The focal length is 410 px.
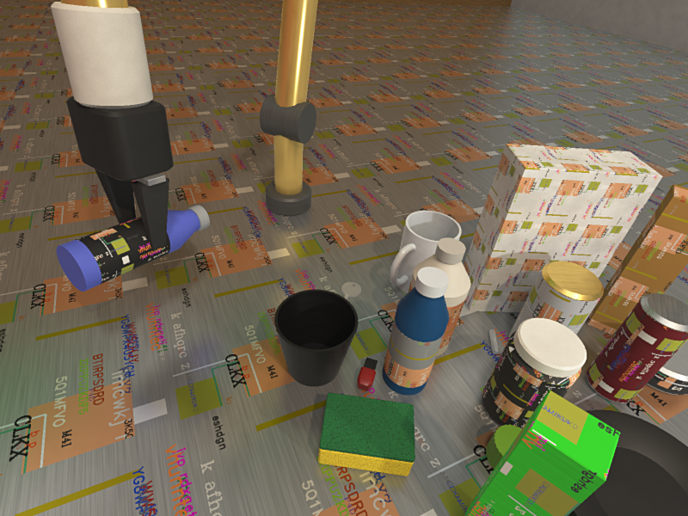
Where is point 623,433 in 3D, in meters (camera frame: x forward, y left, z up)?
(0.441, -0.301, -0.189)

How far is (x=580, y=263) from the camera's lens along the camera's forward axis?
53.2 cm

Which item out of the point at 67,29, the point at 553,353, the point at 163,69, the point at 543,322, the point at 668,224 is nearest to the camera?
the point at 67,29

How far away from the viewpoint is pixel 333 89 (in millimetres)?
1307

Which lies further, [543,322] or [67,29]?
[543,322]

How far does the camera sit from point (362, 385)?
0.461m

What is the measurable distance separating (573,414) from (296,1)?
583 mm

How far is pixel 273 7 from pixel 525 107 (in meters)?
1.777

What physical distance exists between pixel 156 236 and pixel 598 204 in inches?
19.41

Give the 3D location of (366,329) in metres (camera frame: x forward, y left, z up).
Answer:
(0.539, -0.030, -0.094)

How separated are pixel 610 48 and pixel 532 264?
8.010ft

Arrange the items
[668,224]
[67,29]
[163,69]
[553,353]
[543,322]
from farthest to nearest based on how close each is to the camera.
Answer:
1. [163,69]
2. [668,224]
3. [543,322]
4. [553,353]
5. [67,29]

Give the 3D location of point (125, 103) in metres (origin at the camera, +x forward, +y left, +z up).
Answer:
(0.353, 0.187, 0.133)

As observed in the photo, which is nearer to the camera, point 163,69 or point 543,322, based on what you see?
point 543,322

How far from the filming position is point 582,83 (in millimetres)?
1627

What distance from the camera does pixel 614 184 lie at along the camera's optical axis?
45.9 centimetres

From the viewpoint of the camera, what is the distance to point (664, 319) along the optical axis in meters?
0.405

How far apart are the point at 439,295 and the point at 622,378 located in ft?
0.824

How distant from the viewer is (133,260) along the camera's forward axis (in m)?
0.423

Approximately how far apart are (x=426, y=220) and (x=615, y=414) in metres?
0.324

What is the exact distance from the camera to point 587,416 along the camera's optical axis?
0.255 metres

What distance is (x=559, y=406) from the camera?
0.259 metres
